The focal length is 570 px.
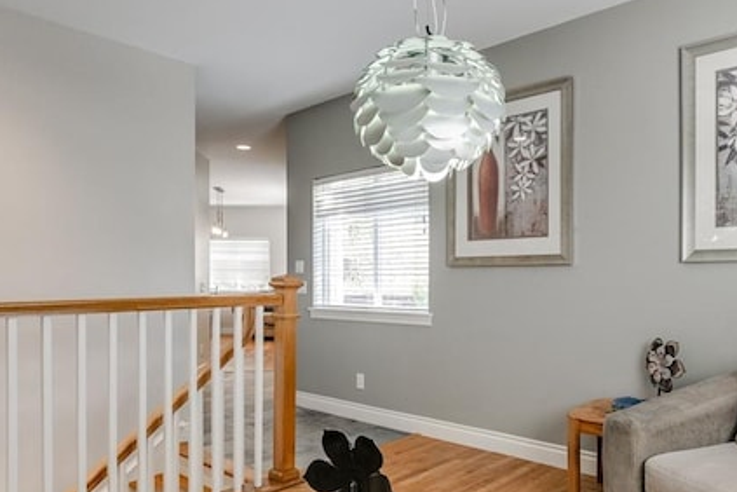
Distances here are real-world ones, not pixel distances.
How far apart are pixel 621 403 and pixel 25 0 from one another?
3.66 meters

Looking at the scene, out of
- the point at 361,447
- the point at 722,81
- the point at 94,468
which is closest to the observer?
the point at 361,447

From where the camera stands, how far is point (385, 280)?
4.28 m

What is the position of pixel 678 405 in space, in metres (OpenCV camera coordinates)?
(1.23, 0.63, 2.12)

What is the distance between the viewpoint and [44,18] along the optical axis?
3408 mm

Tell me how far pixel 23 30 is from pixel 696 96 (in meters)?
3.54

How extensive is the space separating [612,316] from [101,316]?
2.97 meters

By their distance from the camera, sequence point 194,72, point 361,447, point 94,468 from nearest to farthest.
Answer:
point 361,447 < point 94,468 < point 194,72

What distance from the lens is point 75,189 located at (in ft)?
11.5

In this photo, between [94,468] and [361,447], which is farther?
[94,468]

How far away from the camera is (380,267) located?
431cm

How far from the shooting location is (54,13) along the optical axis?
3.35 m

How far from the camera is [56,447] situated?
3.24 metres

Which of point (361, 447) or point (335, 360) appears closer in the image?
point (361, 447)

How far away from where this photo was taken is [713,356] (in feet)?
8.45

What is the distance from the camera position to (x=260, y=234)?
11.7m

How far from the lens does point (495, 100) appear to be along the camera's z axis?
5.22 ft

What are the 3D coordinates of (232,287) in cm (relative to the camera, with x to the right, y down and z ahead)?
(-271, 85, 1162)

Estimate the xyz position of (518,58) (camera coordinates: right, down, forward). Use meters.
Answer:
(0.91, -1.12, 3.48)

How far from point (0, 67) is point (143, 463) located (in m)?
2.27

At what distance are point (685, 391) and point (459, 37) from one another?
2327 mm

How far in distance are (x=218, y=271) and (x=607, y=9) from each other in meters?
9.76
